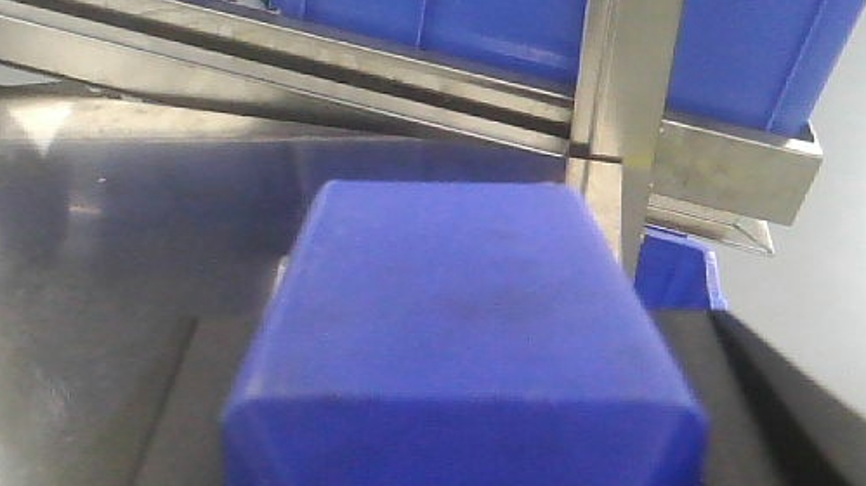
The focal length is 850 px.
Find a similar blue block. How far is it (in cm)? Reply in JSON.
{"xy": [462, 405], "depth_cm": 7.4}
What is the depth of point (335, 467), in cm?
7.2
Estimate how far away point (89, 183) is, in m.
0.579
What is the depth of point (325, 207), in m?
0.112
